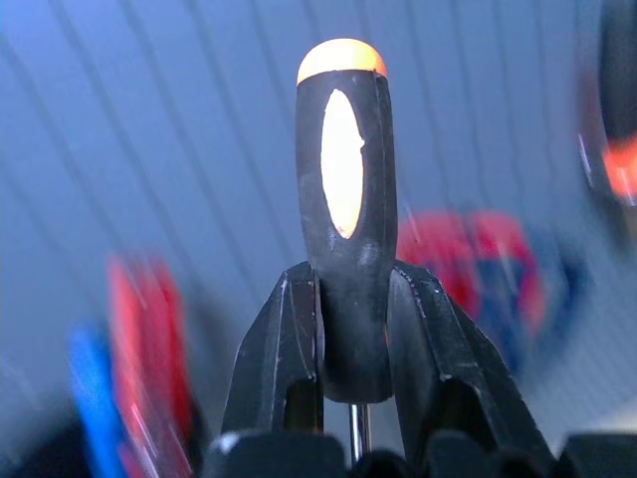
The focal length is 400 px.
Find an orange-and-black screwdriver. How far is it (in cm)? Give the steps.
Location: (342, 200)
Edge pixels: (306, 248), (395, 243)
Span in the image = √((395 − 306)² + (248 − 243)²) = 89 px
Actual span ≈ 2.1 cm
Depth = focal length × actual span / span in the image = 400 × 2.1 / 89 = 9.4 cm
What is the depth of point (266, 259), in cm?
21.8
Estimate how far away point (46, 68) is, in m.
0.189
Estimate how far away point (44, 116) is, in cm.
19.3
